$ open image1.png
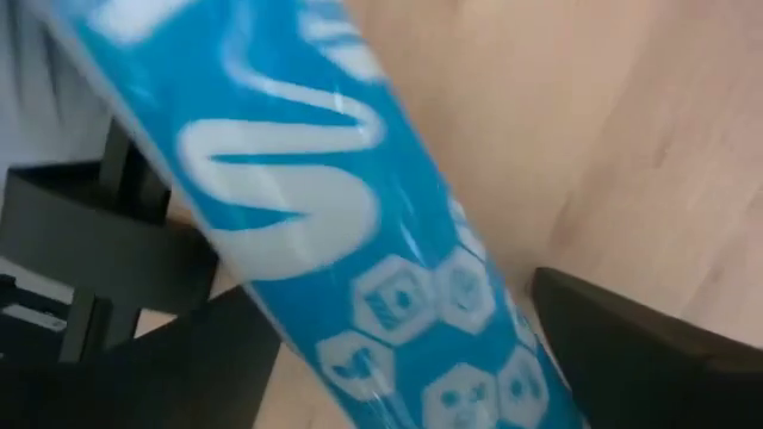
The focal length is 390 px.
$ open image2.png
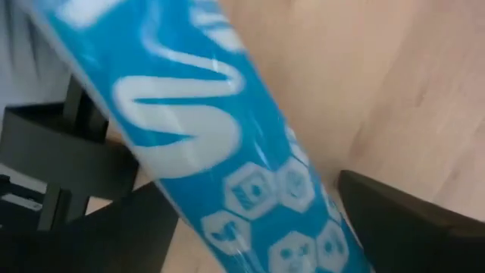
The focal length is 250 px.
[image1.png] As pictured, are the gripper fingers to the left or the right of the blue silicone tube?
Right
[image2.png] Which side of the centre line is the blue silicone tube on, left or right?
Left
